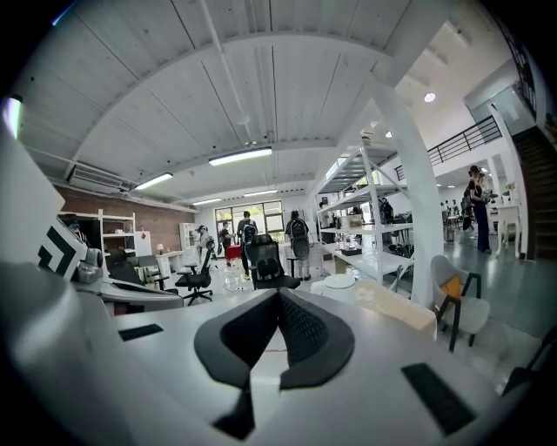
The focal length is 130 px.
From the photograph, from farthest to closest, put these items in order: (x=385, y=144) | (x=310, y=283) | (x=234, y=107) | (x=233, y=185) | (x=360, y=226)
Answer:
(x=233, y=185) → (x=310, y=283) → (x=360, y=226) → (x=234, y=107) → (x=385, y=144)

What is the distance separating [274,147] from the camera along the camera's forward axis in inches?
94.77

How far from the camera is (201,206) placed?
4.777 meters

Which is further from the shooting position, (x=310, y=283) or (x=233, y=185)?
(x=233, y=185)

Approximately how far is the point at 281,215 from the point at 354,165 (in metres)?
3.574

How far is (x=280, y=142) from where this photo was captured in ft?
7.914

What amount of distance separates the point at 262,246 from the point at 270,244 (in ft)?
0.427

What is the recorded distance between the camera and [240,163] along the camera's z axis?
3.033 m

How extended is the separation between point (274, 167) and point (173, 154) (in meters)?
2.525

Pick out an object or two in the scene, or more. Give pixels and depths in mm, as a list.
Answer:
- kettle (337,285): 460 mm

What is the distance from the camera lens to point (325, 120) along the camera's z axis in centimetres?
187.5

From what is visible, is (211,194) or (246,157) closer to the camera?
(246,157)

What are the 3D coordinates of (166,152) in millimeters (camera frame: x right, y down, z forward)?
(-2244, -1421, 1937)

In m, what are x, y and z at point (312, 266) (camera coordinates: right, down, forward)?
(0.709, 0.938, 2.784)

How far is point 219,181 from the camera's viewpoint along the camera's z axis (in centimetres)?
384.1

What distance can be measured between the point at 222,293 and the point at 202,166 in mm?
2700

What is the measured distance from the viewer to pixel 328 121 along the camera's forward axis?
1891 millimetres

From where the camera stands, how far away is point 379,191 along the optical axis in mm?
1226
